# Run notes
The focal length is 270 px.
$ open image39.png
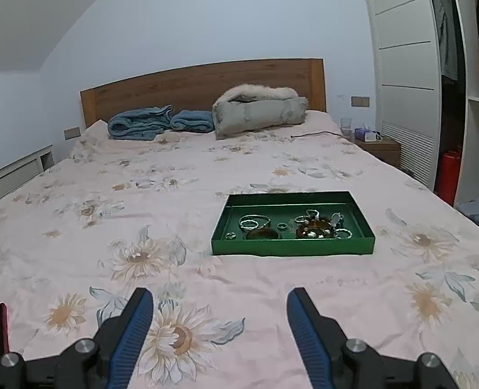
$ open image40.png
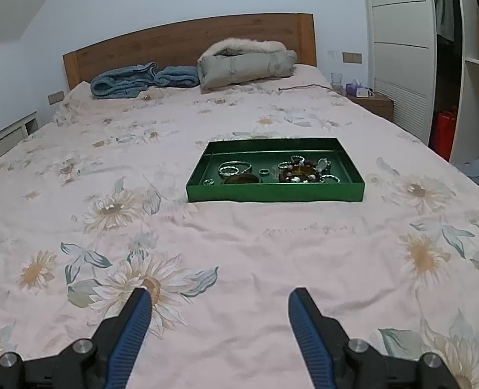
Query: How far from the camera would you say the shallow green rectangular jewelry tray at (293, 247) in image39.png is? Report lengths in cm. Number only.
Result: 46.1
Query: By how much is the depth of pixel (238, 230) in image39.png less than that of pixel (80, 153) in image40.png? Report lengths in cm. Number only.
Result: 22.9
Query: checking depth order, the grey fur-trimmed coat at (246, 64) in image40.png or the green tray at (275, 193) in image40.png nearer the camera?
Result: green tray
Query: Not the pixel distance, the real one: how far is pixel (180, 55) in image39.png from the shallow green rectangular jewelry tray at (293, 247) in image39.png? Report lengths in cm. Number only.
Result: 181.7
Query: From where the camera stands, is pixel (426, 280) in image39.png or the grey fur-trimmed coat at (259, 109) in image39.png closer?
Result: pixel (426, 280) in image39.png
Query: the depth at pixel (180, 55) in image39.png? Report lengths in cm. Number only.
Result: 179.4
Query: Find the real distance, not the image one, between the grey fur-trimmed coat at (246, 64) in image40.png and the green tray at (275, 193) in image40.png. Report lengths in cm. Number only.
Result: 114.9
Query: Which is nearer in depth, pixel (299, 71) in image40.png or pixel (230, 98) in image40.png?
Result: pixel (230, 98) in image40.png
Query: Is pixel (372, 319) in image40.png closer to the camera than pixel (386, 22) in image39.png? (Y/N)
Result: Y
